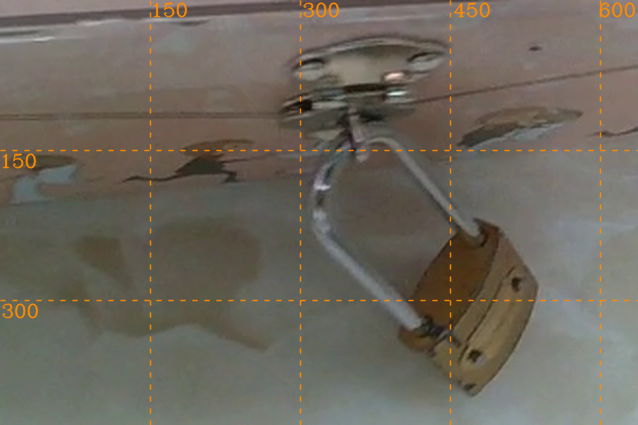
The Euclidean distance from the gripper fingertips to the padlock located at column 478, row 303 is 6.3 centimetres.
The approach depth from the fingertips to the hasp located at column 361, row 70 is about 3.2 centimetres.
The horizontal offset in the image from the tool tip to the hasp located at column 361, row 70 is 0.1 centimetres right.
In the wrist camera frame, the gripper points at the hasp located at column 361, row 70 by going up.
